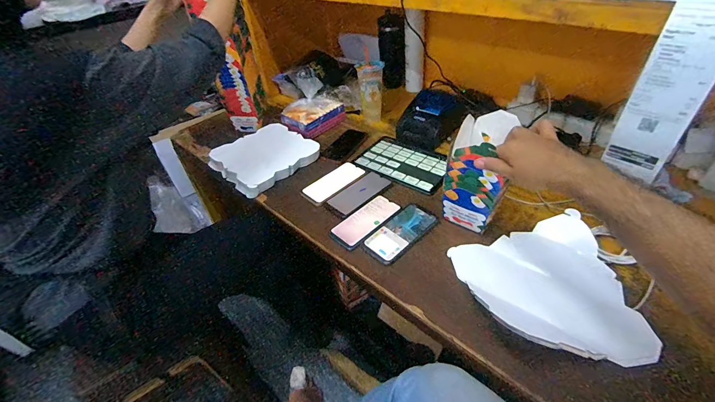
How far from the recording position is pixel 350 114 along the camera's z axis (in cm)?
108.9

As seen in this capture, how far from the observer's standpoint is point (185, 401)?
1.04 metres

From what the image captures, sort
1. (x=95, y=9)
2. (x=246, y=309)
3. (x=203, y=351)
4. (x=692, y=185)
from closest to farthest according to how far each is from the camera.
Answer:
1. (x=692, y=185)
2. (x=203, y=351)
3. (x=246, y=309)
4. (x=95, y=9)

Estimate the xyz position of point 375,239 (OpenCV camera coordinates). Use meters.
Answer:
(0.037, 0.080, 0.683)

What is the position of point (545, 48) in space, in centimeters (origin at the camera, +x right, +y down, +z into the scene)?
(51.3, -41.7, 90.1)

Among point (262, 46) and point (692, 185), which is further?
point (262, 46)

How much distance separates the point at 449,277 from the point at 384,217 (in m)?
0.20

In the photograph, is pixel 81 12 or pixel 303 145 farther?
pixel 81 12

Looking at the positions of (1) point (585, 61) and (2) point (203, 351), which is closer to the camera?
(1) point (585, 61)

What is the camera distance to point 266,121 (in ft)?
3.49

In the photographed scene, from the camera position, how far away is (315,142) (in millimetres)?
947

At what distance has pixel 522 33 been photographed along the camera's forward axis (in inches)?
36.14

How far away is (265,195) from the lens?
829 mm

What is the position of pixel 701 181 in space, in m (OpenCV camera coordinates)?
(0.759, -0.044, 0.729)

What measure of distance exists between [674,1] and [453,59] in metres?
0.69

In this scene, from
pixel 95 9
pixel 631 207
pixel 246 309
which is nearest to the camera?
pixel 631 207

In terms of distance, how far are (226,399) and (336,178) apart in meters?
0.85

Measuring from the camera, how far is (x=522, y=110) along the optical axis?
96.1 cm

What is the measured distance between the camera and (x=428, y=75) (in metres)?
1.16

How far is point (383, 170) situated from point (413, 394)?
0.52m

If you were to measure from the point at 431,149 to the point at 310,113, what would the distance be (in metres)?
0.39

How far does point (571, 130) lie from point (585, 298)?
0.54 meters

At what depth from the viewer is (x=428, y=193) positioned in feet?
2.57
